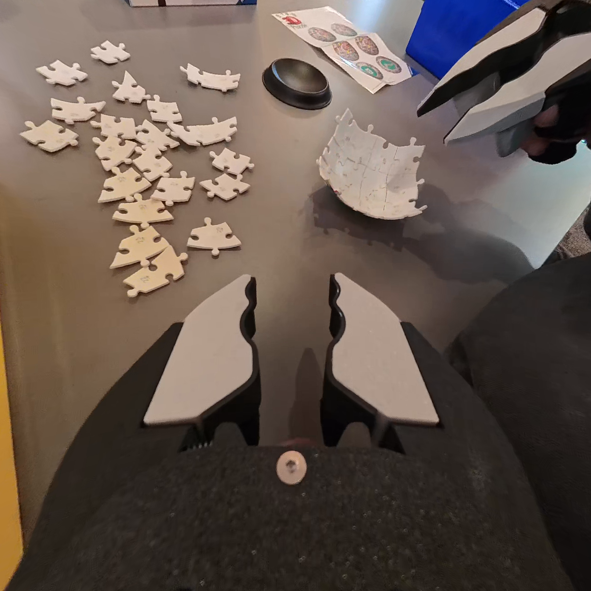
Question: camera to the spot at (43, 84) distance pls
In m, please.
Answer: Looks like 0.224 m.

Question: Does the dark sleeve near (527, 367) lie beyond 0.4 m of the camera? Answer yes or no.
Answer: no

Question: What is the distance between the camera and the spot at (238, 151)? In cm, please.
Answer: Roughly 24.7 cm.

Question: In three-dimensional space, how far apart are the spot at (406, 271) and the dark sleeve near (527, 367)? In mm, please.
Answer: It's about 112 mm.

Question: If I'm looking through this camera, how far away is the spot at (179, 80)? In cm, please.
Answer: The spot at (179, 80) sits about 27.0 cm away.

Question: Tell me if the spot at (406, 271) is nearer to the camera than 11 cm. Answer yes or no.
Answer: no

